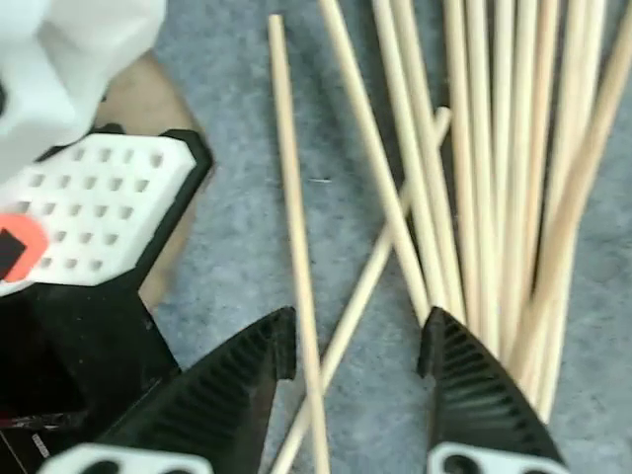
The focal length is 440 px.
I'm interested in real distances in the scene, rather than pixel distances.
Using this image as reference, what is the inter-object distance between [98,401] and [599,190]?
0.660ft

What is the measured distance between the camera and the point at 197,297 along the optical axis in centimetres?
16.7

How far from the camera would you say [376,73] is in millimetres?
155

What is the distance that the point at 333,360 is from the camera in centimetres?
16.4

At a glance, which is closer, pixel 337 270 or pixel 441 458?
pixel 441 458

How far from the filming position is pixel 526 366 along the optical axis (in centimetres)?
15.6

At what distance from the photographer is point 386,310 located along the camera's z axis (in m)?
0.165

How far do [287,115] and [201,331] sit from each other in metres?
0.086

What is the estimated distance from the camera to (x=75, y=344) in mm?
170

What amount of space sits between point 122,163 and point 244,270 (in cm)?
5.4

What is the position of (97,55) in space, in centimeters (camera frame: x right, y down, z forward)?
(-6.4, -5.1, 12.4)

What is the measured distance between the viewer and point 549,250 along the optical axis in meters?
0.156

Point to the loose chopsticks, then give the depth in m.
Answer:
[509,197], 0.155 m

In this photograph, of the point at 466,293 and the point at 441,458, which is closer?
the point at 441,458

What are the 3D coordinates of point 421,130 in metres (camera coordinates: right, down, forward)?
(0.032, -0.037, 0.154)

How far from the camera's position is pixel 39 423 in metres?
0.175

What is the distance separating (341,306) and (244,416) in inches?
3.12

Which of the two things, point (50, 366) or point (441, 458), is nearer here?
point (441, 458)
